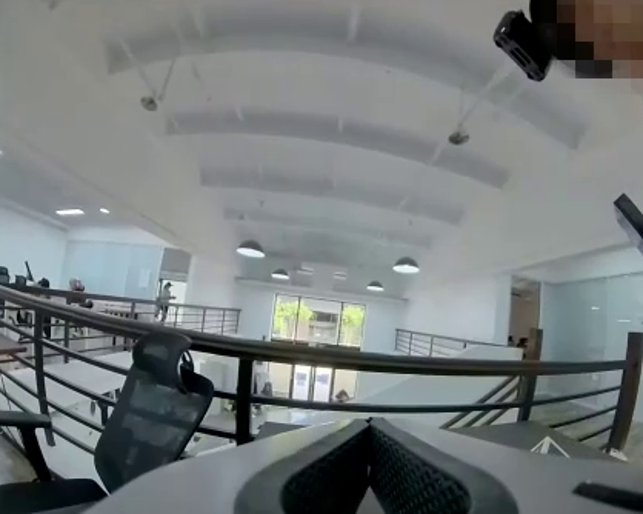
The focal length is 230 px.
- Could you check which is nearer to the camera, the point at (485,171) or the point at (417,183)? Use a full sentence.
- The point at (485,171) and the point at (417,183) differ in depth, and the closer of them is the point at (485,171).
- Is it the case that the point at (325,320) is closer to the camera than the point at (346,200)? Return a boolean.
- False
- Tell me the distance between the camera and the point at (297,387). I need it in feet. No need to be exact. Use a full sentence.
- Relative to the camera, the point at (297,387) sits at a depth of 18 feet.
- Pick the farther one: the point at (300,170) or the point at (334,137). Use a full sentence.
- As for the point at (300,170) and the point at (334,137), the farther away is the point at (300,170).
